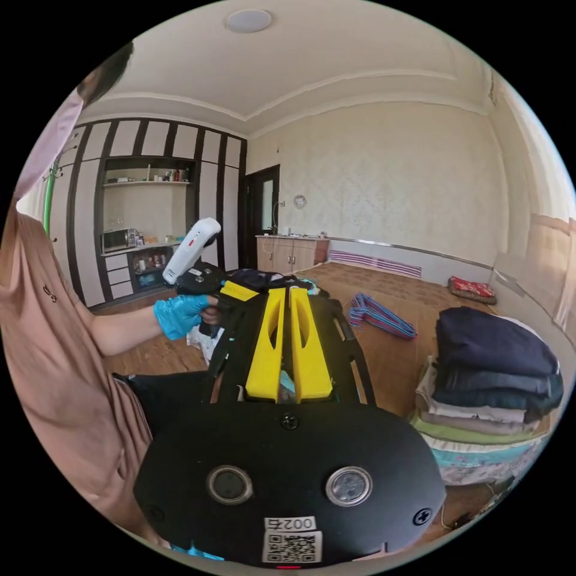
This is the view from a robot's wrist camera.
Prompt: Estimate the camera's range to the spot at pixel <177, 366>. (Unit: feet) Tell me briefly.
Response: 4.1 feet or so.

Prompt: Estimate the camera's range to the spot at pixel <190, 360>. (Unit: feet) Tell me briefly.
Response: 4.4 feet or so.

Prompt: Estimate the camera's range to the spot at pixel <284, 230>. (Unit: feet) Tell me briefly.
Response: 10.8 feet or so.

